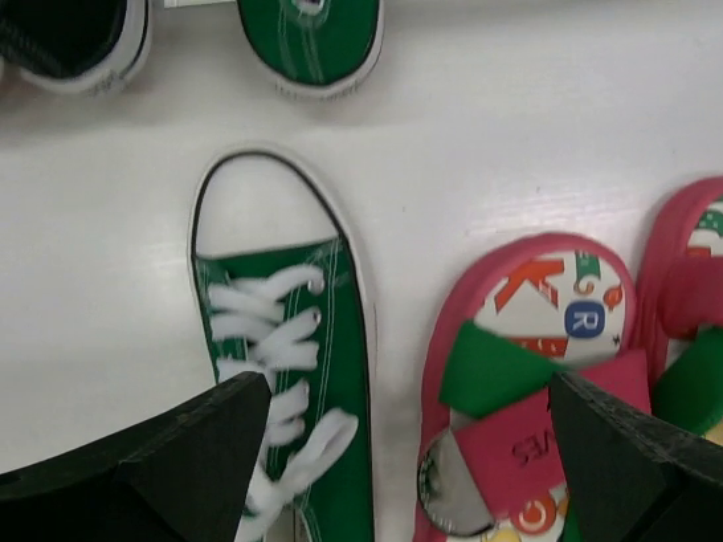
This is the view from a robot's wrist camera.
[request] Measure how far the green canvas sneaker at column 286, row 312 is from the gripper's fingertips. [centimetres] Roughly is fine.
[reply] The gap is 12 centimetres.
